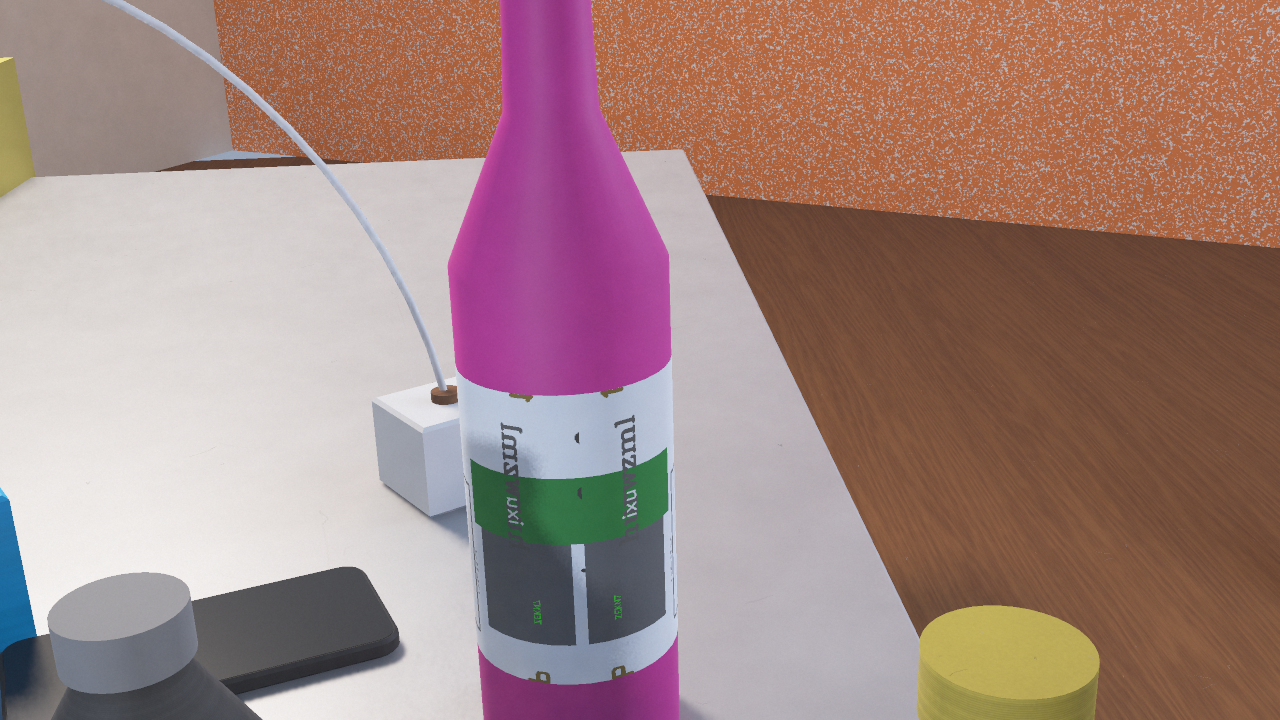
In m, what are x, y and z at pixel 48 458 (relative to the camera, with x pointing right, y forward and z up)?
(-0.338, 0.801, -0.056)

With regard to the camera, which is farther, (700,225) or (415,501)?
(700,225)

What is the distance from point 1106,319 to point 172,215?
6.634 ft

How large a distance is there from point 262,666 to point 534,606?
0.492 feet

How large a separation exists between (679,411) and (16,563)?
38.2 centimetres

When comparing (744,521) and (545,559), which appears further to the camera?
(744,521)

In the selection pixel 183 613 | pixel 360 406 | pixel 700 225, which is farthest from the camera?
pixel 700 225

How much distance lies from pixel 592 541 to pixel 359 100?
410.2cm

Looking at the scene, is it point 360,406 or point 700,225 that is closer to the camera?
point 360,406

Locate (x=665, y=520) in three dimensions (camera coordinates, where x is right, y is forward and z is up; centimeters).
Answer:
(0.9, 49.9, -5.7)

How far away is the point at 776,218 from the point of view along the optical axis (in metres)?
3.649

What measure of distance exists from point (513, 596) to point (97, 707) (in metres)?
0.201

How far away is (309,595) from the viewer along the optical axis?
62.7 cm

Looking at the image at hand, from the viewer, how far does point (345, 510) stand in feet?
2.383

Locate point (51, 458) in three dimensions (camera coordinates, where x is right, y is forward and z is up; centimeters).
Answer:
(-33.6, 80.1, -5.6)

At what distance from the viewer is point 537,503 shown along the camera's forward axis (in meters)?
0.474

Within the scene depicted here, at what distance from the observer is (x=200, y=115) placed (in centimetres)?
456.5

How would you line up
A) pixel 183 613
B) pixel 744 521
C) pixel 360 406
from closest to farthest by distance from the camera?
pixel 183 613 < pixel 744 521 < pixel 360 406

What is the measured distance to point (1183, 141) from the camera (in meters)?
3.282

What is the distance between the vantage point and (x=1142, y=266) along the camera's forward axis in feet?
10.339

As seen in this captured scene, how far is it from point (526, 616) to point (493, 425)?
7.1 cm

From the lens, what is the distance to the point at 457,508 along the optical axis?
0.722 m

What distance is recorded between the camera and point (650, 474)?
485mm
